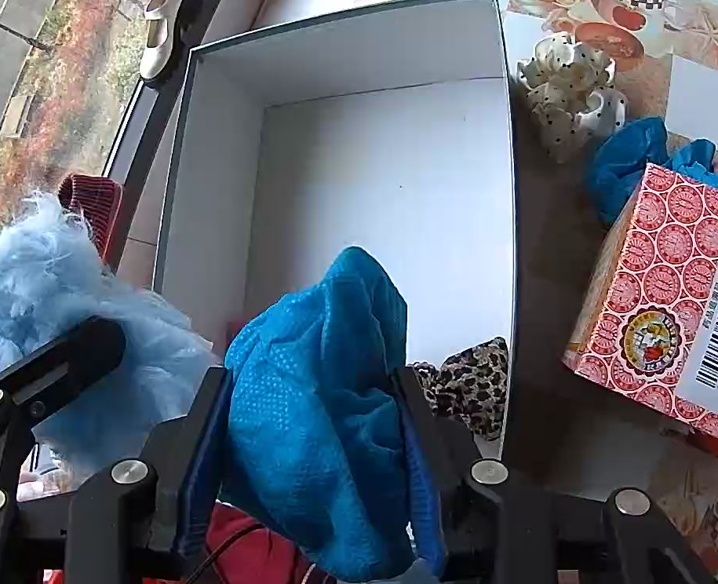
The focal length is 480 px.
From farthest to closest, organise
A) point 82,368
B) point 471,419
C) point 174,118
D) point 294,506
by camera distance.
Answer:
point 174,118 > point 471,419 > point 82,368 > point 294,506

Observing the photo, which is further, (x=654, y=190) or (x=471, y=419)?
(x=471, y=419)

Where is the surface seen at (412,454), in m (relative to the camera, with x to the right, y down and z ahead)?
(0.010, 0.031, 0.088)

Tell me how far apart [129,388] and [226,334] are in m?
0.203

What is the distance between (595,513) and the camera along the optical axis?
7.2 centimetres

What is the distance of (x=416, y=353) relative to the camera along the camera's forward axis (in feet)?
1.011

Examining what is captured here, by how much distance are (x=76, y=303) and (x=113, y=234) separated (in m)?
0.933

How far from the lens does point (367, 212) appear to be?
13.00 inches

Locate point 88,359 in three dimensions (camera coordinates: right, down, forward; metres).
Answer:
(-0.079, 0.021, 0.126)

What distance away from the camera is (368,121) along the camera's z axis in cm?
33.7

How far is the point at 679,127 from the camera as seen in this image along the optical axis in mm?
259

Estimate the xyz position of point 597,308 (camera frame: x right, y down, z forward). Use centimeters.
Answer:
(8.3, 0.7, 15.4)

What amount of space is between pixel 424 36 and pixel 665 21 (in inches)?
7.58

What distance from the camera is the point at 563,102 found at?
254mm

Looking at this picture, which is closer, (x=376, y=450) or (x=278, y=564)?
(x=376, y=450)

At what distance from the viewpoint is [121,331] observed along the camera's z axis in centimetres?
13.5

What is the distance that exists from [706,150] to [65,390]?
1.084 feet

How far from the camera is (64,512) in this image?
0.217 feet

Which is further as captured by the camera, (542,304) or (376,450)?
(542,304)

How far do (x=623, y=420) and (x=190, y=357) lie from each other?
0.253 m

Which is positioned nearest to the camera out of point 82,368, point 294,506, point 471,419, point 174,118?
point 294,506

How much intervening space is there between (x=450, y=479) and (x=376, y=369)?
0.104 ft

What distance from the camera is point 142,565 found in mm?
61
